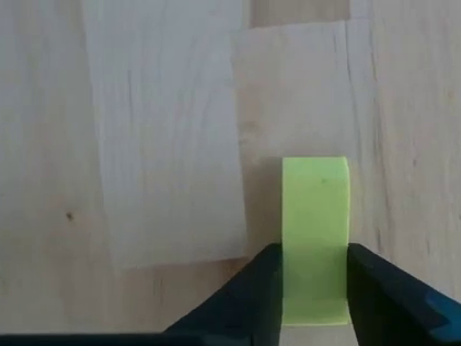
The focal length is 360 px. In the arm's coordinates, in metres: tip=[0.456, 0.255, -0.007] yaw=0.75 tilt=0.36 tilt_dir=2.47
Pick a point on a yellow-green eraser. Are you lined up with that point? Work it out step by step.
Yellow-green eraser: pixel (314, 175)
Spot straight below the gripper: (318, 258)
Offset right in the image ≈ -0.002 m
Offset up in the image ≈ 0.023 m
Image right, in the arm's axes = (cos(yaw), sin(yaw)) = (cos(0.75), sin(0.75)) = (0.732, 0.682)
Image up, in the arm's axes = (-sin(yaw), cos(yaw)) = (-0.682, 0.732)
Move = offset right × image right + offset up × image up = -0.002 × (0.732, 0.682) + 0.023 × (-0.682, 0.732) = (-0.017, 0.015) m
Goal = tip + move = (0.456, 0.255) + (-0.017, 0.015) = (0.439, 0.270) m
Distance to move = √((-0.017)² + 0.015²) = 0.023 m
Lined up (within 0.02 m)? 0.023 ≥ 0.02, so no
